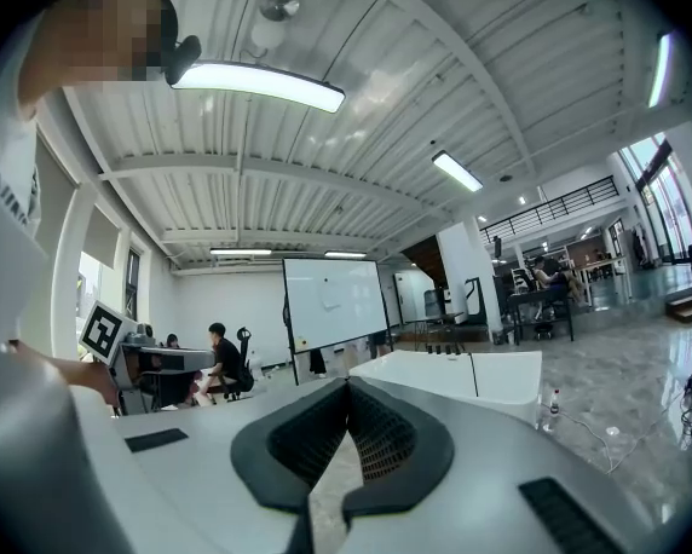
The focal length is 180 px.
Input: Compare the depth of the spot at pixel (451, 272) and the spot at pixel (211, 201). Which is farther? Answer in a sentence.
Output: Of the spot at pixel (451, 272) and the spot at pixel (211, 201), the one sitting further away is the spot at pixel (451, 272).
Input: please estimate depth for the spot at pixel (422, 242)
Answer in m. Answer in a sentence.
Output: In this image, the depth of the spot at pixel (422, 242) is roughly 5.10 meters.
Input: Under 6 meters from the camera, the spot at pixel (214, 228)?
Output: Yep.
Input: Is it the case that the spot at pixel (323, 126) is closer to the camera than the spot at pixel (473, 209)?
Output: Yep.
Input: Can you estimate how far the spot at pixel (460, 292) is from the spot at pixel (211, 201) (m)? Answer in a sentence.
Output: The distance from the spot at pixel (211, 201) to the spot at pixel (460, 292) is 5.32 meters.
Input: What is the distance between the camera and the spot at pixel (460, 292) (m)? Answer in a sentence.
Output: Along the camera's viewing axis, the spot at pixel (460, 292) is 4.07 meters out.
